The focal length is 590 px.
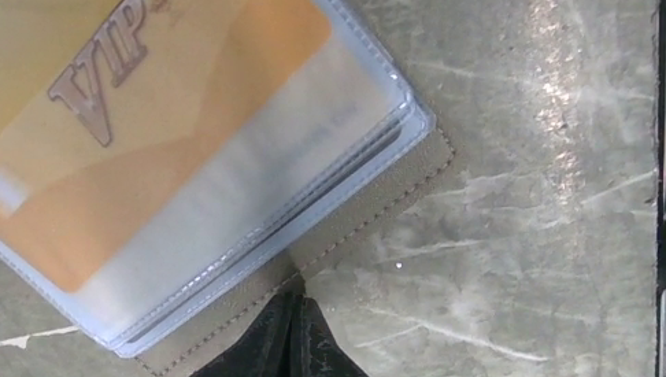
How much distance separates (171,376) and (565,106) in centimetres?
12.4

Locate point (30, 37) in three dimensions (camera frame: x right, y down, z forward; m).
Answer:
(-0.060, -0.030, 0.118)

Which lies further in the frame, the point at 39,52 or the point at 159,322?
the point at 159,322

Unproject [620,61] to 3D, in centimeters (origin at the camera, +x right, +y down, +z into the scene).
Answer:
(6.2, -2.7, 13.2)

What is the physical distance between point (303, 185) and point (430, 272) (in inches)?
1.70

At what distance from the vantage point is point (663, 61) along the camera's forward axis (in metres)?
0.132

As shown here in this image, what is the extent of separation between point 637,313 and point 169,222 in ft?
0.404

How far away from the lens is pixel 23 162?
12.5 cm

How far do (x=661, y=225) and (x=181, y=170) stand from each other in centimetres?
11.6

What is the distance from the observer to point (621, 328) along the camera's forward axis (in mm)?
158

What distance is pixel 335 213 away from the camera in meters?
0.139

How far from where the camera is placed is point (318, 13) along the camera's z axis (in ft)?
0.394

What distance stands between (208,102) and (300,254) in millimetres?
44

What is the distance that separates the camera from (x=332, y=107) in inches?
4.93

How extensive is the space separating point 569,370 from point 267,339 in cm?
9.9

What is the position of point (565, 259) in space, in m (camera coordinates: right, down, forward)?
(0.059, 0.018, 0.150)

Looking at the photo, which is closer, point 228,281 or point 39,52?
point 39,52

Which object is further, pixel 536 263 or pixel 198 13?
pixel 536 263

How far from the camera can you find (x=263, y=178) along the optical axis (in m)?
0.129

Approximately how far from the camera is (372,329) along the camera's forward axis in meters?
0.157

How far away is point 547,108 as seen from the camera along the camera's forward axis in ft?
0.444
